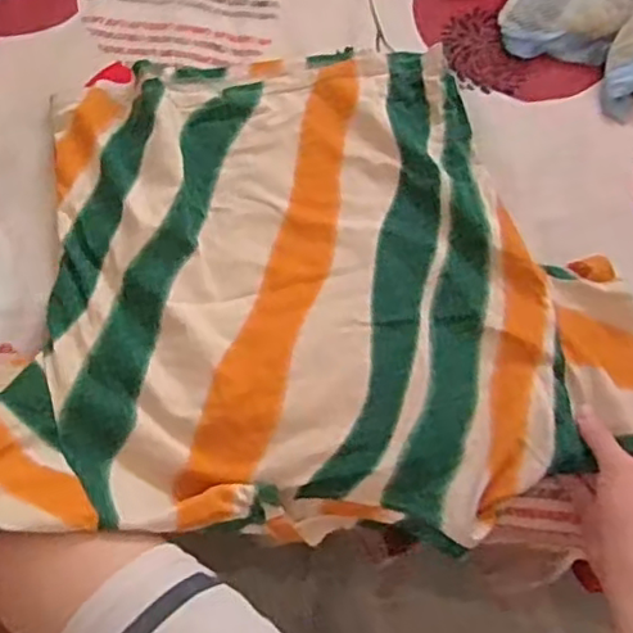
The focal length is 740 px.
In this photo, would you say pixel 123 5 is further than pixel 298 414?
Yes

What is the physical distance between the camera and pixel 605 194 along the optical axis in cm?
75.5

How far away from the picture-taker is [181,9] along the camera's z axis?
2.551ft

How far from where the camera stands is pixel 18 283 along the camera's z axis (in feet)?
2.071

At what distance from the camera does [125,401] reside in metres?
0.599

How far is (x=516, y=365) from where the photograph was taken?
2.234 ft

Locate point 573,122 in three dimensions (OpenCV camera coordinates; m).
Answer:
(0.256, -0.201, 0.794)

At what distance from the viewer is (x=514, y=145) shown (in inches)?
30.54

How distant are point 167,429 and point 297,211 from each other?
0.244 m

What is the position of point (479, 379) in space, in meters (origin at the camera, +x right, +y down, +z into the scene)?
(0.136, 0.052, 0.681)

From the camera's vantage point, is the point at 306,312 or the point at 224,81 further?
the point at 224,81

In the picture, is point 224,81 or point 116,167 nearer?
point 116,167

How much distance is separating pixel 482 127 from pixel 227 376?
379mm

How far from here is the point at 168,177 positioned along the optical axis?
0.667 m

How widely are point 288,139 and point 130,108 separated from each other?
0.529ft

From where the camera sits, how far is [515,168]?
2.505ft

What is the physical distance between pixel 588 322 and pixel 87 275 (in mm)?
447

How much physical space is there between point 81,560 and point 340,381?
0.256 m

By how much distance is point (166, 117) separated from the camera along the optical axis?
683mm

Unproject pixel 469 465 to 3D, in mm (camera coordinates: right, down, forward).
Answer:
(120, 120, 650)

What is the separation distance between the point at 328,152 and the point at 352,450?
29.2cm
